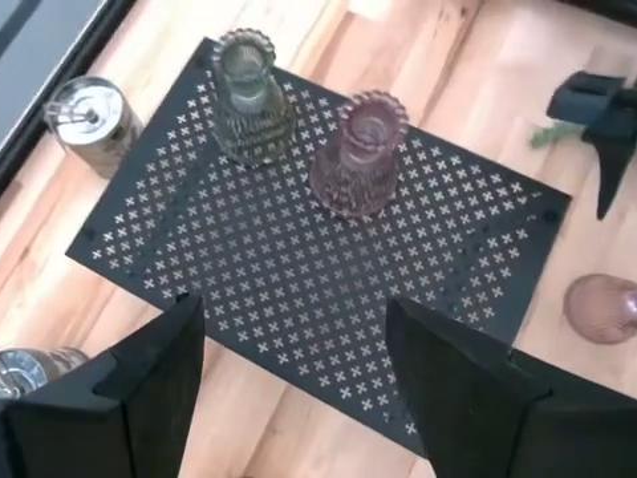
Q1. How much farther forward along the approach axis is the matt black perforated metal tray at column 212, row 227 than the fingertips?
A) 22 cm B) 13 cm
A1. A

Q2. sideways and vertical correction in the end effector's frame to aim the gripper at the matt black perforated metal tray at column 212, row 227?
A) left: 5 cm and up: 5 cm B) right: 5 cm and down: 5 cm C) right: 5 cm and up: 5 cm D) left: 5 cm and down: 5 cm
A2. D

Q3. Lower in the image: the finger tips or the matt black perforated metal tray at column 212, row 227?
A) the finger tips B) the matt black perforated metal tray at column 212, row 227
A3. A

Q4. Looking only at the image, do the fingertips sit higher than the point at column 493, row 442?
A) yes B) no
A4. A

